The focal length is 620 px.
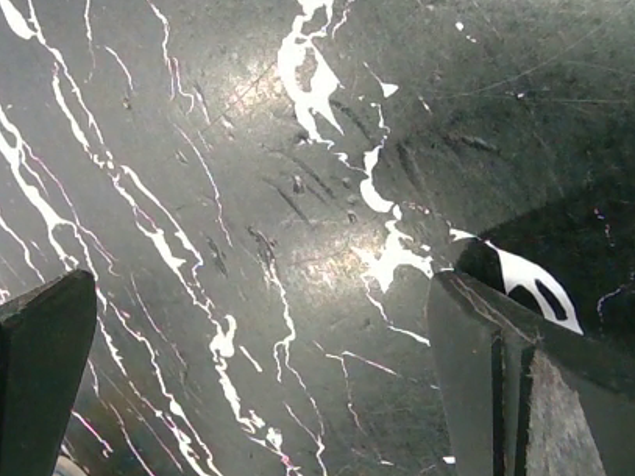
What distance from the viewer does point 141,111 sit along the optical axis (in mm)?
192

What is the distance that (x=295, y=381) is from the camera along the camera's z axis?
0.21m

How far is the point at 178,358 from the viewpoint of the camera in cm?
24.0

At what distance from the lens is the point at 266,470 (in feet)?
0.78

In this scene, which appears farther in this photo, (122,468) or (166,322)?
(122,468)

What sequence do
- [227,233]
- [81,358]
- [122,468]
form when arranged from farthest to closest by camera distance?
[122,468]
[227,233]
[81,358]

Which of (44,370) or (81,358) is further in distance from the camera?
(81,358)

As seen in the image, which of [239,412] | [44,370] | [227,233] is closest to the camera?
[44,370]

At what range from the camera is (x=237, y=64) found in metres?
0.16

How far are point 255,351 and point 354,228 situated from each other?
70 mm

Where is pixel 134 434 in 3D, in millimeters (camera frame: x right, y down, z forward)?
(-86, 92, 289)

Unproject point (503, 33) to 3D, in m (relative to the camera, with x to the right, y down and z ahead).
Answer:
(0.037, -0.041, 0.123)

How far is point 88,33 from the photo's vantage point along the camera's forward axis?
0.19m

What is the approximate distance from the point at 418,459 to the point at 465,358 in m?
0.08

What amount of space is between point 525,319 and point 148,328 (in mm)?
170

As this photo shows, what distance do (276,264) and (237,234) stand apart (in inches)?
0.63

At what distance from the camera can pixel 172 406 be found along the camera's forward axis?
0.26 metres

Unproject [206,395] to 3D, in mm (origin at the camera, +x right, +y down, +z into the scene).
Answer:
(-43, 61, 240)

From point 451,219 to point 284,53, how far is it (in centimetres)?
5.8

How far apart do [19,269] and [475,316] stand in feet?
0.78

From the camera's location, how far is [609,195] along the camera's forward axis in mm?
125

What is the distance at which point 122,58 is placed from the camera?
7.33 inches
